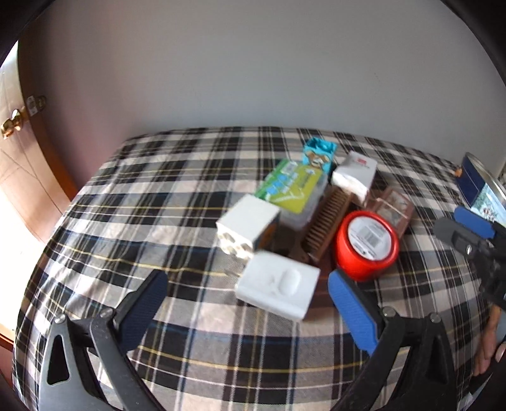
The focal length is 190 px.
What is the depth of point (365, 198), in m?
0.169
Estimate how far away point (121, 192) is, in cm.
21.9
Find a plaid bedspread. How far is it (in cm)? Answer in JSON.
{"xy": [209, 351], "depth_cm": 10.2}
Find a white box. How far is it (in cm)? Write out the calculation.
Location: (246, 229)
Edges: (233, 255), (258, 198)
Size in pixels = sqrt((258 - 233)^2 + (255 - 198)^2) = 62 px
Real size: about 4.7 cm
Distance = focal length * real size / size in pixels = 190 * 4.7 / 62 = 14.4 cm
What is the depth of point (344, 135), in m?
0.308
